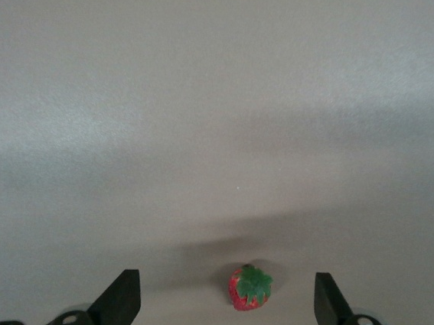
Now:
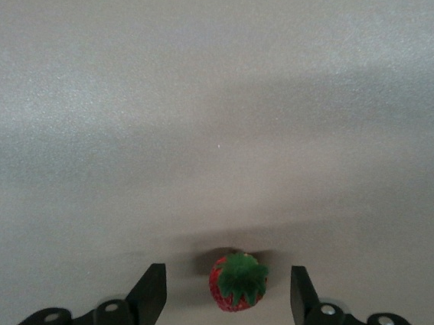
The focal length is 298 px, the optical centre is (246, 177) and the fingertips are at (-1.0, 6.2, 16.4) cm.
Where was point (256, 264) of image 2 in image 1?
[265, 271]
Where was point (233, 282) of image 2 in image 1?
[248, 286]
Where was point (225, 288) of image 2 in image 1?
[242, 291]
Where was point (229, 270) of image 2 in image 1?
[244, 278]
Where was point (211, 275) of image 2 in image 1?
[230, 282]
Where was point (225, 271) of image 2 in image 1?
[242, 278]
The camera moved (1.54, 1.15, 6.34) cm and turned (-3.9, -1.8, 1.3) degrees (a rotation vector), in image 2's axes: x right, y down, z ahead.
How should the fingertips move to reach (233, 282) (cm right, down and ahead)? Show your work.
Match in image 1: (248, 286)
Lens distortion: small
Without the rotation = (248, 286) rotated by (3.9, 1.8, -1.3) degrees = (259, 263)
Disparity in x = 259 − 233 = 26 px
Pixels from centre = 259 − 246 = 13 px
Depth = (focal length × move right − pixels from centre × move ahead) / disparity = (298 × 1.54 − 13 × 6.34) / 26 = (458.92 − 82.42) / 26 = 376.5 / 26 = 14.5 cm
Right of the camera = (x − centre x) × depth / focal length = (233 − 246) × 14.5 / 298 = -0.6 cm
Down from the camera = (y − centre y) × depth / focal length = (282 − 177) × 14.5 / 298 = 5.1 cm
From the fingertips = (right, down, depth) − fingertips = (-0.6, 5.1, 14.5) − (-1.0, 6.2, 16.4) = (0.4, -1.1, -1.9) cm
Would closing now pinch that exact spot? maybe
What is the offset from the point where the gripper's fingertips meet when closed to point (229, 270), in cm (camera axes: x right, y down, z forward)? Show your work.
Match in image 1: (244, 278)
Lens distortion: small
Without the rotation = (244, 278) rotated by (3.9, 1.8, -1.3) degrees = (255, 256)
Disparity in x = 255 − 229 = 26 px
Pixels from centre = 255 − 246 = 9 px
Depth = (focal length × move right − pixels from centre × move ahead) / disparity = (298 × 1.54 − 9 × 6.34) / 26 = (458.92 − 57.06) / 26 = 401.86 / 26 = 15.5 cm
Right of the camera = (x − centre x) × depth / focal length = (229 − 246) × 15.5 / 298 = -0.9 cm
Down from the camera = (y − centre y) × depth / focal length = (270 − 177) × 15.5 / 298 = 4.8 cm
From the fingertips = (right, down, depth) − fingertips = (-0.9, 4.8, 15.5) − (-1.0, 6.2, 16.4) = (0.1, -1.4, -0.9) cm
Would closing now pinch that exact spot? maybe
